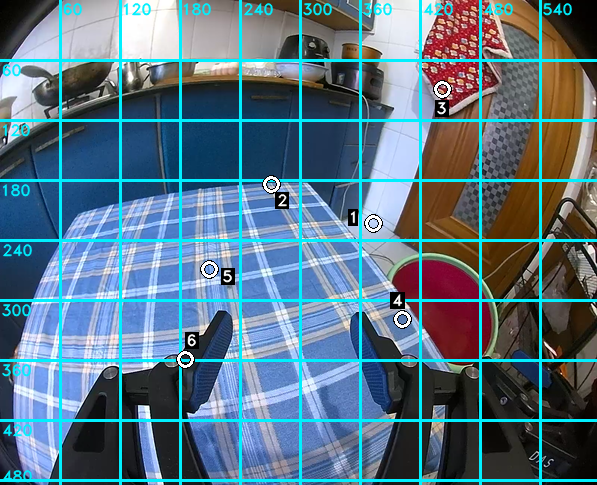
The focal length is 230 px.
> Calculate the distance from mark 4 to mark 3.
around 1140 mm
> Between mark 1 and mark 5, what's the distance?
around 1404 mm
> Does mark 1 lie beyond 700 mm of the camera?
yes
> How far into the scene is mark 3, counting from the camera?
around 707 mm
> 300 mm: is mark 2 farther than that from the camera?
yes
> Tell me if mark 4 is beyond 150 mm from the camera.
yes
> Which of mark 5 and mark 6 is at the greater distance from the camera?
mark 5
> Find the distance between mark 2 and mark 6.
around 469 mm
